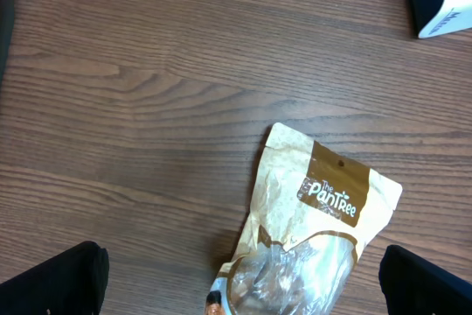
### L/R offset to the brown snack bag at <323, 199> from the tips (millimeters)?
right: 78 mm

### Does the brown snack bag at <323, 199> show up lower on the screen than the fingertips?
no

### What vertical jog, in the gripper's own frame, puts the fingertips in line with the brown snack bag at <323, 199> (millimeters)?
down: 76 mm

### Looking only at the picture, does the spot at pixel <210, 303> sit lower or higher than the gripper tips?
lower

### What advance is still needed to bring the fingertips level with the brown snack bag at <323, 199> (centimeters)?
14.6 cm

